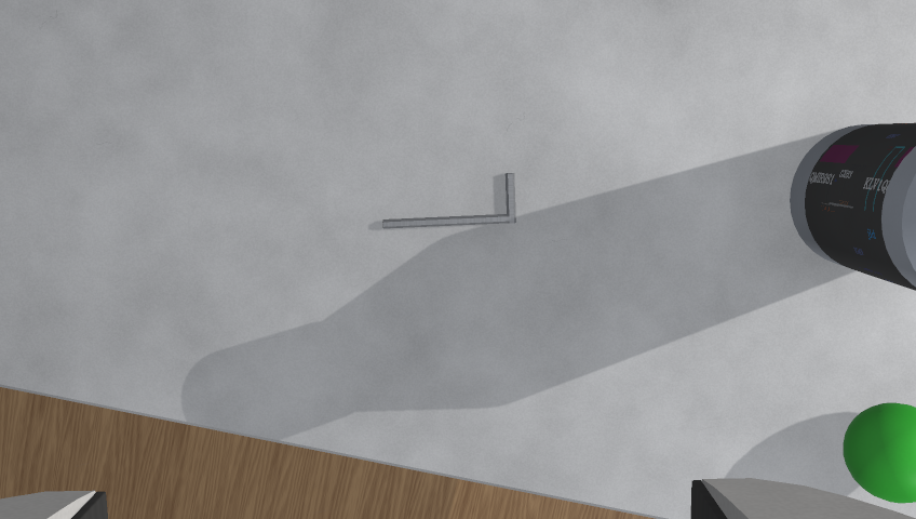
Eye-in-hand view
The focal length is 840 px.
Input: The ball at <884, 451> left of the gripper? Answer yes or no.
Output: no
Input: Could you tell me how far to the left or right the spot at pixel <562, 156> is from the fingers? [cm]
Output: I'd say 5.4 cm right.
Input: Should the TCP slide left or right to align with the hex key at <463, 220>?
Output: Right, judging by the image.
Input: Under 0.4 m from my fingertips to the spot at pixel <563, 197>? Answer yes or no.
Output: yes
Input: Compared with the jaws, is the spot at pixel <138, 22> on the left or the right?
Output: Left!
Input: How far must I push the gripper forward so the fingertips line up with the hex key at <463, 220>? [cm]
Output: The hex key at <463, 220> is 20.9 cm ahead.
